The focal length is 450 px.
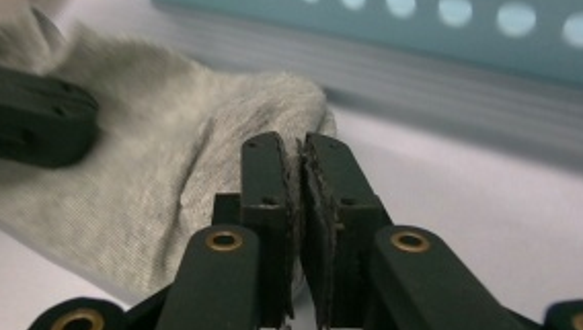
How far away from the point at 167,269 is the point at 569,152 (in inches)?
4.07

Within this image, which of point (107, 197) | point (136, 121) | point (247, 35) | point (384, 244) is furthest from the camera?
point (247, 35)

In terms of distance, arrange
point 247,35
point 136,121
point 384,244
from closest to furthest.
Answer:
point 384,244
point 136,121
point 247,35

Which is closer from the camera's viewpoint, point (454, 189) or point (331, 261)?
point (331, 261)

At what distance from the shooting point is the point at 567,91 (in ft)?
0.417

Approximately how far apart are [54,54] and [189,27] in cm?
5.3

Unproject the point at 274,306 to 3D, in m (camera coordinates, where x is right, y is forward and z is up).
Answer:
(-0.003, 0.073, -0.023)

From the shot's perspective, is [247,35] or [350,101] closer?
[350,101]

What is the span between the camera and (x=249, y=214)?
0.072m

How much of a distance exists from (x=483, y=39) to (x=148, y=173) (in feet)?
0.322

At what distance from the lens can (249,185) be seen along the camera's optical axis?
0.077 meters

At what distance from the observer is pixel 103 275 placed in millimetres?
109

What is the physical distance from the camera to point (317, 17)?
15.0 centimetres

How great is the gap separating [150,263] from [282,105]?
5.1 cm

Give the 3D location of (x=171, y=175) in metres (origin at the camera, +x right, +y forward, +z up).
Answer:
(-0.030, 0.110, -0.003)

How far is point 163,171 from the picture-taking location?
4.41 inches

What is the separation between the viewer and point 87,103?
125 mm

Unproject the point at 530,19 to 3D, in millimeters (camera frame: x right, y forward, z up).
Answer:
(59, 114, 36)

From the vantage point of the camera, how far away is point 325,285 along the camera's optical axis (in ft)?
0.242

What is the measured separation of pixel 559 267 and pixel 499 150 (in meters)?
0.032

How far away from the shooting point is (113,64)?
0.466 feet

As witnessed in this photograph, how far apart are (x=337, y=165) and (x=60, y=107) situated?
0.081 m
